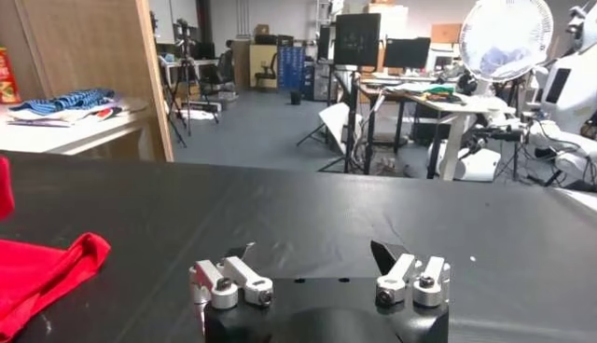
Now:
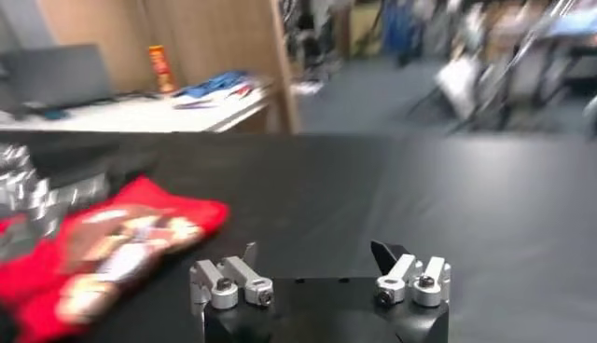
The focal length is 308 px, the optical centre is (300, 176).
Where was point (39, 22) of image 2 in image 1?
out of view
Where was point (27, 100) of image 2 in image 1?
out of view
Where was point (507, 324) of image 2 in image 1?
hidden
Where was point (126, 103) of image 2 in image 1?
out of view
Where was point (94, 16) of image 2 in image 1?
out of view
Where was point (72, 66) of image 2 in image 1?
out of view
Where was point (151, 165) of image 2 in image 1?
out of view
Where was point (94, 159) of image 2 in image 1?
out of view
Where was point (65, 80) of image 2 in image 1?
out of view
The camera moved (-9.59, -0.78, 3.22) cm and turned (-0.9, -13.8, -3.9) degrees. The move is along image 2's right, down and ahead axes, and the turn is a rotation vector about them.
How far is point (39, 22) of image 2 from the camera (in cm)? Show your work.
In image 1: out of view, so can't triangulate
Depth by eye: about 156.8 cm
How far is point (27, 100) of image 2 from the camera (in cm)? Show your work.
In image 1: out of view, so can't triangulate
Depth by eye: about 126.7 cm
